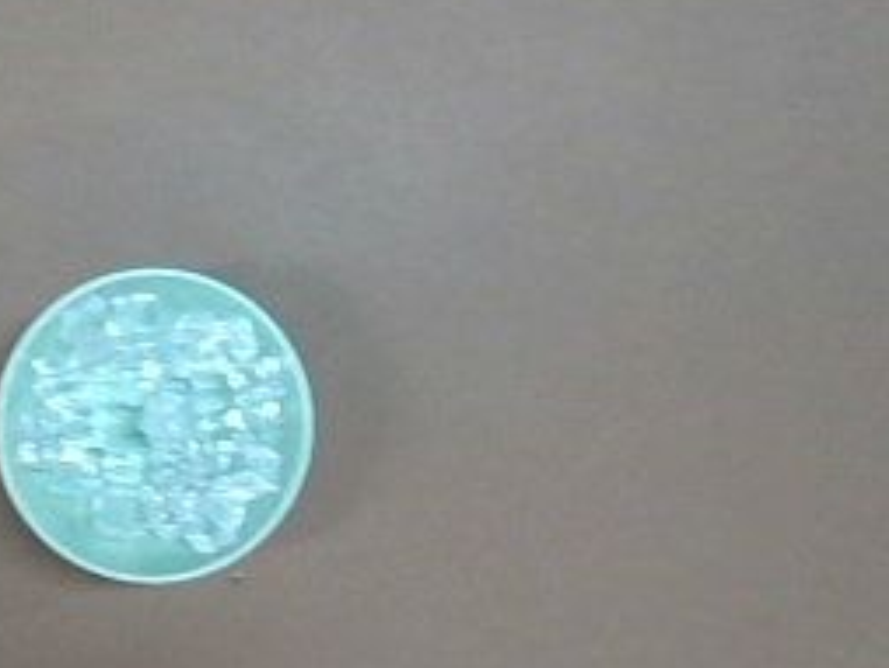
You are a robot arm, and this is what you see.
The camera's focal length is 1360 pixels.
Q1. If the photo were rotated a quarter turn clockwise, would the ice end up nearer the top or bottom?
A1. Top.

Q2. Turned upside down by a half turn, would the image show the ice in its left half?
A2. No.

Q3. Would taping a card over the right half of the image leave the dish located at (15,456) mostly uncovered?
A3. Yes.

